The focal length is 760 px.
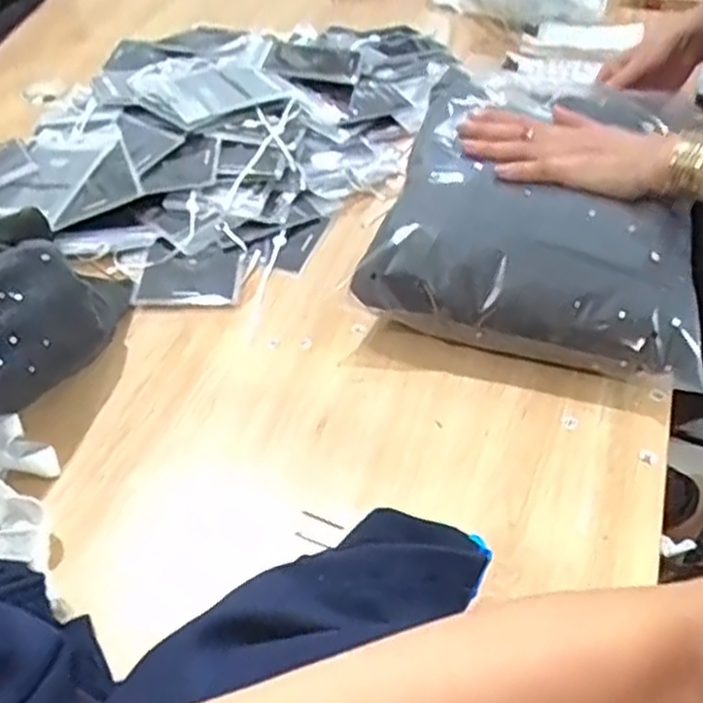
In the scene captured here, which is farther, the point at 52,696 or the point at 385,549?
the point at 385,549

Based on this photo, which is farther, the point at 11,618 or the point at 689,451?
the point at 689,451

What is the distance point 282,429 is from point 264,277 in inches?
6.31

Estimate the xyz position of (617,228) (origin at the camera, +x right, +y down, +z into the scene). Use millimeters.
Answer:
(199, -91, 565)

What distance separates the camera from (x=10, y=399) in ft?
1.611

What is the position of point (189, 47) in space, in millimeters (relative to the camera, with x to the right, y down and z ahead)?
(-189, -353, 912)

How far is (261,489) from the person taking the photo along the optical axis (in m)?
0.520

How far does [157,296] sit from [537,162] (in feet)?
1.064

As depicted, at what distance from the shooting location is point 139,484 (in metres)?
0.527

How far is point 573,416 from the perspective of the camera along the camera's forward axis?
0.550m

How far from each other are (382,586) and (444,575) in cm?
3.5

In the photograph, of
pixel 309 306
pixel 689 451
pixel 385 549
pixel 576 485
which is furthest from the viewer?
pixel 689 451

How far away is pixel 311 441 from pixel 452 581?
7.32 inches

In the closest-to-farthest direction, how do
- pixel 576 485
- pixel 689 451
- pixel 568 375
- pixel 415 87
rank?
pixel 576 485
pixel 568 375
pixel 415 87
pixel 689 451

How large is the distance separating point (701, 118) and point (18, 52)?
778 millimetres

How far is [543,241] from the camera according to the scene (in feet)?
1.832

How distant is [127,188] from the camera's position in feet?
2.202

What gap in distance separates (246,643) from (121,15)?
0.900m

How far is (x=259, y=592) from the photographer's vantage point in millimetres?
383

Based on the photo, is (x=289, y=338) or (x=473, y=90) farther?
(x=473, y=90)

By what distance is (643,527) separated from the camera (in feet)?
1.605

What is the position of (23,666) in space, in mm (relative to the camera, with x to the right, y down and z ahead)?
(-147, 142, 339)

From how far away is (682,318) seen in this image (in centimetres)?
52.1
